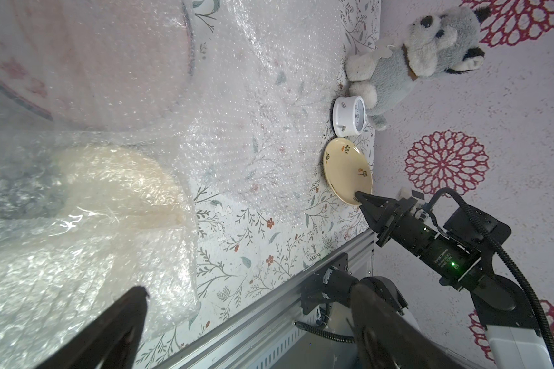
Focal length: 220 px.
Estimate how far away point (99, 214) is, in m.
0.190
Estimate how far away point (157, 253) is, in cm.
20.5
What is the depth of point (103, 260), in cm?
18.5
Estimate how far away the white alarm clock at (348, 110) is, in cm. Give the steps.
True span ~ 7.9 cm
Edge pixels: (347, 97), (350, 135)
Span in pixels = sqrt((350 - 347)**2 + (135 - 97)**2) = 38 px
Depth = focal length * true span / span in pixels = 220 * 7.9 / 38 = 45.7 cm
